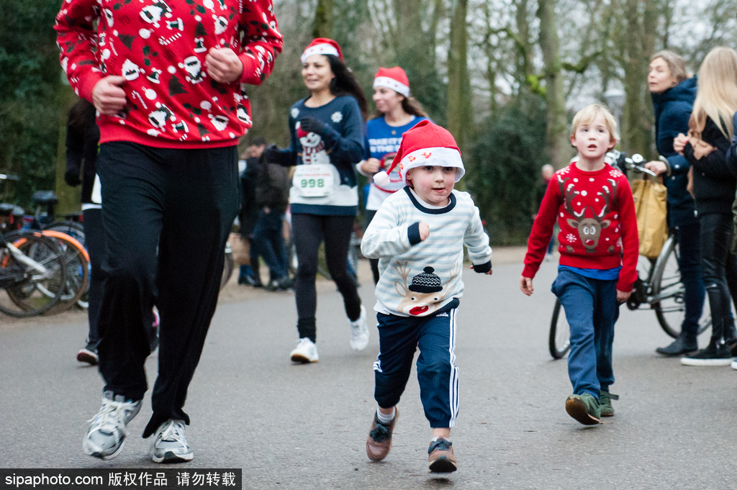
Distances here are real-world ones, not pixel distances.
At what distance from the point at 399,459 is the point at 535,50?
2924 centimetres

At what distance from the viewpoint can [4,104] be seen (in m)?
15.8

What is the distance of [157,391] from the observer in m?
3.64

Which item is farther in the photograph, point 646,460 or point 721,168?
point 721,168

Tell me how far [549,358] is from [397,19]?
894 inches

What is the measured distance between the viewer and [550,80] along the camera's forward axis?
25172 millimetres

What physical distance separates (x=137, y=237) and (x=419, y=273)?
1129 mm

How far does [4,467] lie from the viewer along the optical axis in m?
3.73

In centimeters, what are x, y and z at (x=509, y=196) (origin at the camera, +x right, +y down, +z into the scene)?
(420, -144, 2709)

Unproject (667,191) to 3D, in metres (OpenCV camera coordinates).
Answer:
(2.12, -0.38, 6.44)

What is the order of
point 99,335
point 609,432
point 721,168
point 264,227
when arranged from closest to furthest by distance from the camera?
1. point 99,335
2. point 609,432
3. point 721,168
4. point 264,227

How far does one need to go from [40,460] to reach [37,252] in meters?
5.69

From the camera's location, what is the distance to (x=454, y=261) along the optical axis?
147 inches

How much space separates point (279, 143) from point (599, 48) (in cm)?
1347

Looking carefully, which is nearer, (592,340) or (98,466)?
(98,466)

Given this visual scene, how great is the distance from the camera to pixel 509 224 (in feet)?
89.3

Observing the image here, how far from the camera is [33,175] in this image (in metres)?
16.4

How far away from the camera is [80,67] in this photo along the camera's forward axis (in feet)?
11.5

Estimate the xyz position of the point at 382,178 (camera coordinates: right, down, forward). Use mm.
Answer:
(63, -302, 4090)

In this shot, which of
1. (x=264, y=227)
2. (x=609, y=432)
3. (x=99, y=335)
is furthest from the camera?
(x=264, y=227)

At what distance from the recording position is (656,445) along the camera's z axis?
410 centimetres

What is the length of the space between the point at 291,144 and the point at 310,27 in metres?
15.3

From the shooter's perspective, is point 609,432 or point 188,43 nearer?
point 188,43
